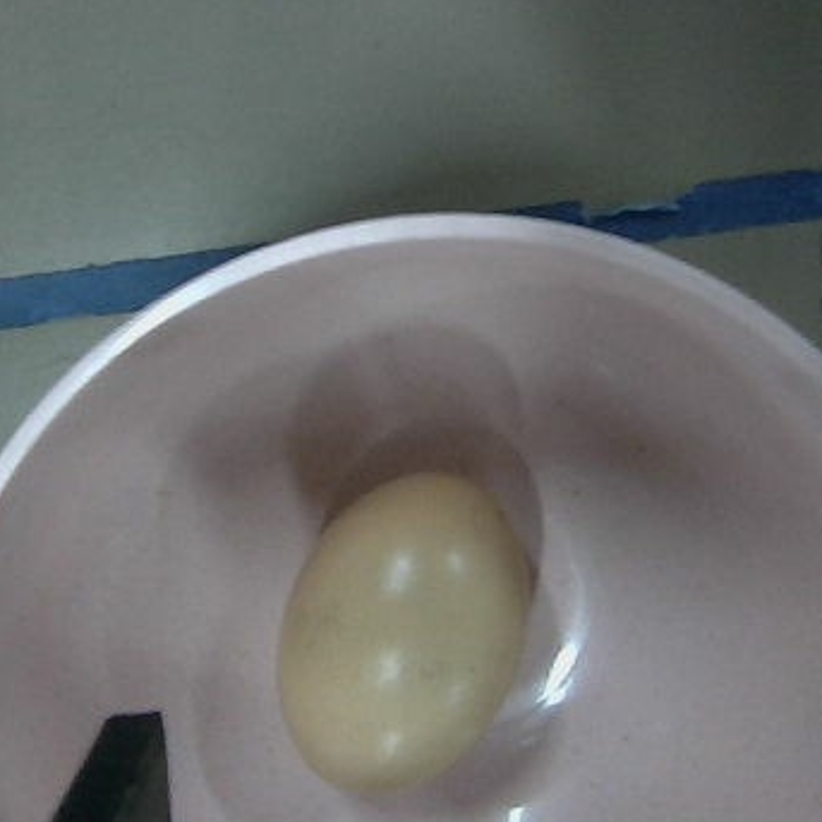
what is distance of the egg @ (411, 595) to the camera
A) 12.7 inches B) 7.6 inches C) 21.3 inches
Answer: B) 7.6 inches
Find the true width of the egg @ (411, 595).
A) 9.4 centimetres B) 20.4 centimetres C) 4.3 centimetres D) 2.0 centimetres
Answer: C) 4.3 centimetres
